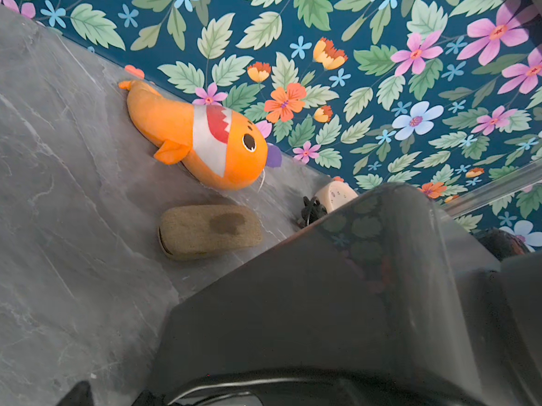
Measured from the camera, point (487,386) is 0.119 meters away.
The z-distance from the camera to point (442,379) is 0.106 meters.
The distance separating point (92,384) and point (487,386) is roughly 0.283 meters.
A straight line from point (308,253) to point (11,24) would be 0.460 meters long.
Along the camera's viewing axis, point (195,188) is 0.441 meters out.
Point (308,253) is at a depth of 0.185 meters.
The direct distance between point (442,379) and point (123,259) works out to 0.305 meters.
